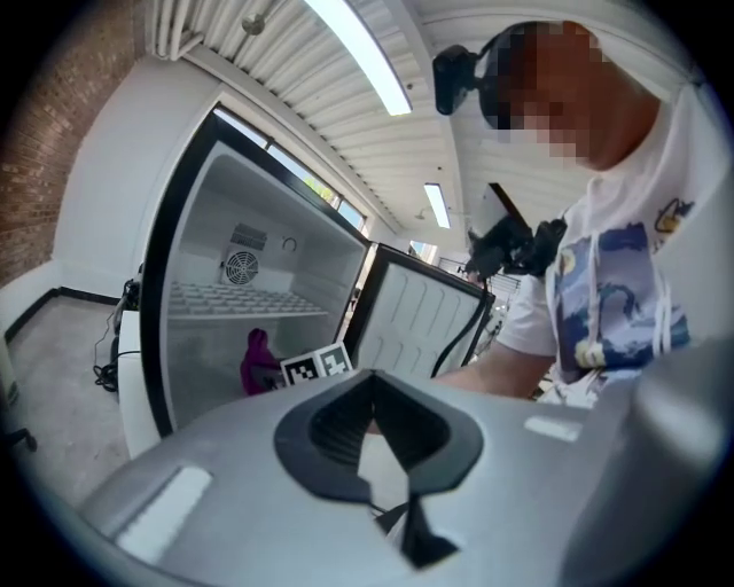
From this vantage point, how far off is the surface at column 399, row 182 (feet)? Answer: 8.4 feet
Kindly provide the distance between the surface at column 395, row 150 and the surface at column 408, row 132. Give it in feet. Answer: 1.3 feet
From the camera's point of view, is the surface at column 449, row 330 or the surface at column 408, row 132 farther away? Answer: The surface at column 408, row 132
